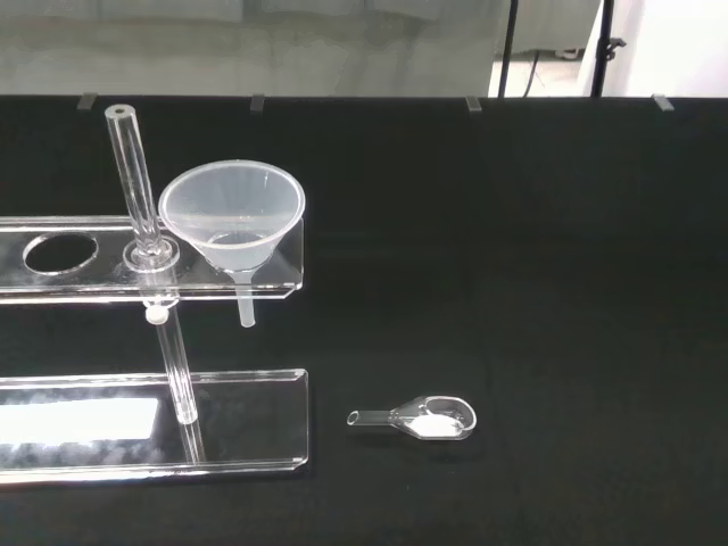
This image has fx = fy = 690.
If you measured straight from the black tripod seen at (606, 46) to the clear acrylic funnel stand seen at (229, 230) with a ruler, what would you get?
The direct distance between the black tripod seen at (606, 46) and the clear acrylic funnel stand seen at (229, 230) works out to 1050 millimetres.
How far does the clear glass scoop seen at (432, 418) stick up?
As it sits, the clear glass scoop seen at (432, 418) is 21 millimetres tall.
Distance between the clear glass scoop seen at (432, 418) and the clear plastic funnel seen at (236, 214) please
The clear plastic funnel seen at (236, 214) lies at a distance from the clear glass scoop seen at (432, 418) of about 242 millimetres.
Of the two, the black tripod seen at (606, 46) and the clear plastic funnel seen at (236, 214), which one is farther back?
In this photo, of the black tripod seen at (606, 46) and the clear plastic funnel seen at (236, 214), the more distant one is the black tripod.
